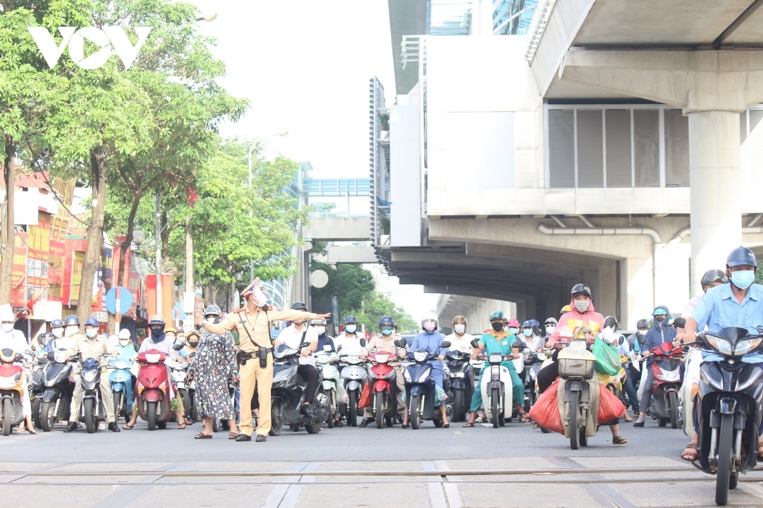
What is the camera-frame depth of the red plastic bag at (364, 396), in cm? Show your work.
Edges: (368, 381), (360, 407)
Real span across the view ≈ 40.8 cm
Apparent span = √((368 − 360)² + (407 − 381)²) = 27 px
Focal length ≈ 1090 px
Depth = focal length × real span / apparent span = 1090 × 40.8 / 27 = 1647.1 cm
